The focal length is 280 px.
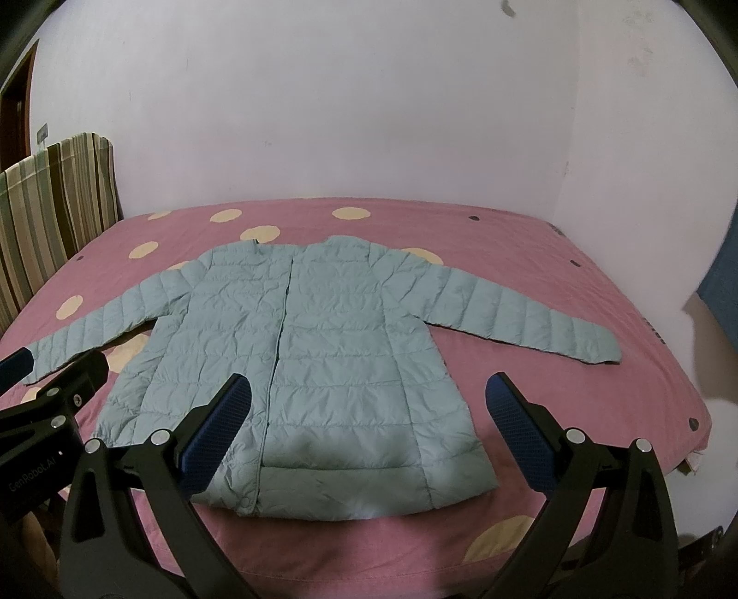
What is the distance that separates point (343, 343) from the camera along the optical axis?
371 mm

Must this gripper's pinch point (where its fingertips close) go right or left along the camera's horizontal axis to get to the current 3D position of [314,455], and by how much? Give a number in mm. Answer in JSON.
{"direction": "left", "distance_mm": 54}

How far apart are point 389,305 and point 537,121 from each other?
0.888m

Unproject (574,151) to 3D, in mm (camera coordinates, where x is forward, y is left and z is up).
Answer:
(746, -758, 545)

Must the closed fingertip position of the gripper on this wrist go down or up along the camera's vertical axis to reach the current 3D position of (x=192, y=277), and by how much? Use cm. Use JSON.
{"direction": "up", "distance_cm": 7.8}

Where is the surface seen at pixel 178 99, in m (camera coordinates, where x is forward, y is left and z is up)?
(0.648, 0.680, 0.708)

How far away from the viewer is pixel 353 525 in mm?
195

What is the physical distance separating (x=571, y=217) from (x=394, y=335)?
91.0 cm

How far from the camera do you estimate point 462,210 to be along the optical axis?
2.914 feet

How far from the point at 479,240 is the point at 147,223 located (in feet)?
3.674

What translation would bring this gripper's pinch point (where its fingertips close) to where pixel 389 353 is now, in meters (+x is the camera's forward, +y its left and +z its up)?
(0.231, -0.023, -0.034)

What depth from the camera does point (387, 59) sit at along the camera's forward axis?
0.642 meters

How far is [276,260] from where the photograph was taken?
0.554 meters

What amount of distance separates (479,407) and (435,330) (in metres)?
0.142

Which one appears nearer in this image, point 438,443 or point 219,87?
point 438,443

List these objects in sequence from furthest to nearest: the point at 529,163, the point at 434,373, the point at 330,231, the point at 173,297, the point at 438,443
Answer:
the point at 529,163
the point at 330,231
the point at 173,297
the point at 434,373
the point at 438,443

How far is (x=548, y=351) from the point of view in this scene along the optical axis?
37.6cm

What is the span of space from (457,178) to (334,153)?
0.418 metres

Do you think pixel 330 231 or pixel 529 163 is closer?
pixel 330 231

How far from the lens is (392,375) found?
1.077ft

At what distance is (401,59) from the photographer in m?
0.639

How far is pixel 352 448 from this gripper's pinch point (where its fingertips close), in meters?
0.164

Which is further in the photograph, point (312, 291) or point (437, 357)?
point (312, 291)

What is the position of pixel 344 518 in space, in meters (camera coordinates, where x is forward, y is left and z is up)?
(0.191, 0.022, -0.189)

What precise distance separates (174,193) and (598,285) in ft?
4.746

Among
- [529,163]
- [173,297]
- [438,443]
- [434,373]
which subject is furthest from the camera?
[529,163]

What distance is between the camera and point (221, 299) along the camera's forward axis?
1.425 feet
